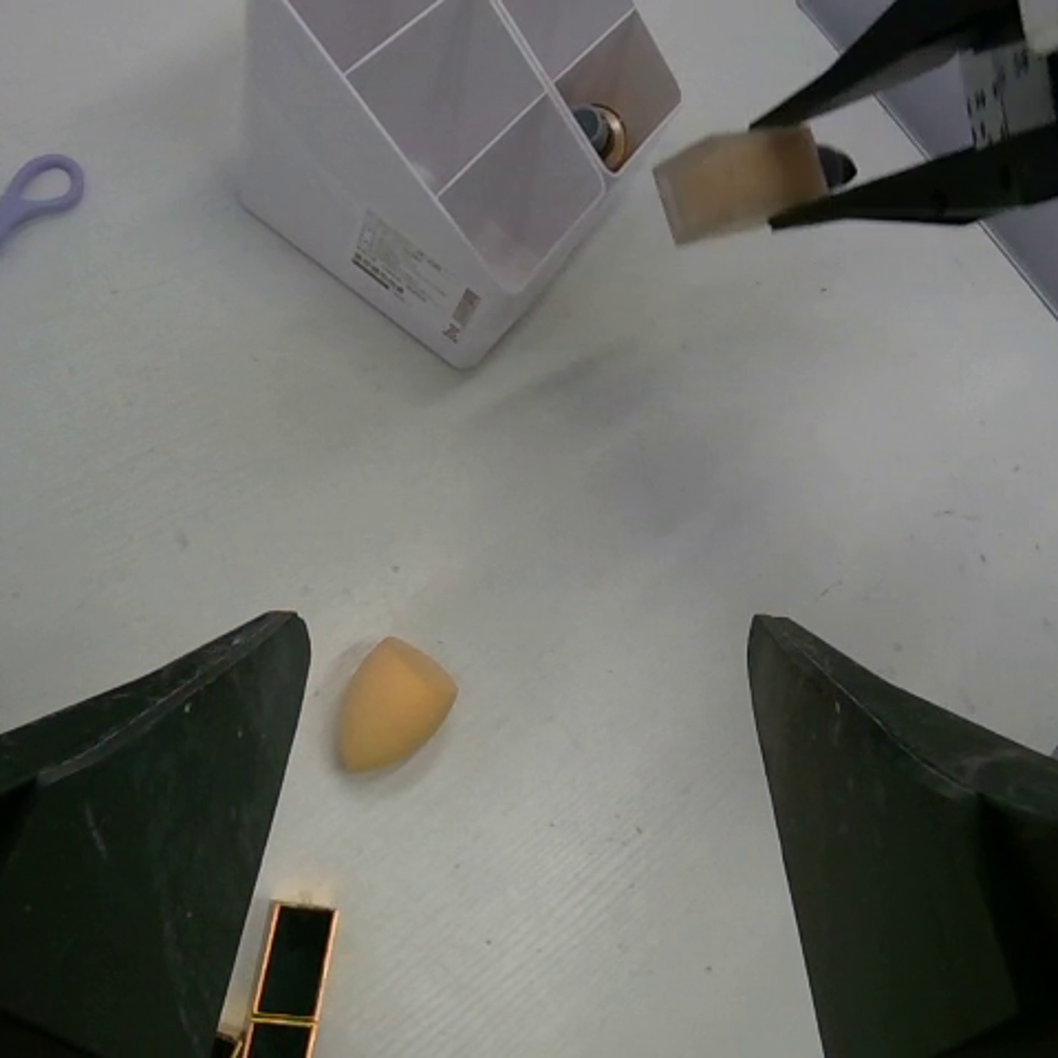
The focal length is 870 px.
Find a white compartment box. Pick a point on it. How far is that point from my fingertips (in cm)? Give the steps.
Where the fingertips would meet: pixel (523, 635), depth ≈ 14.9 cm
White compartment box: pixel (461, 122), depth ≈ 42.7 cm
Forward = object depth - fingertip depth = 42.7 - 14.9 = 27.8 cm
Right of the fingertips ≈ -4.1 cm
Down from the fingertips ≈ -22.3 cm
Total distance = √(forward² + right² + down²) = √(27.8² + (-4.1)² + (-22.3)²) = 35.9 cm
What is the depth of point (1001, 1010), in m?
0.069
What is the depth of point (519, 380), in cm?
44.7
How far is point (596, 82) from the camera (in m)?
0.444
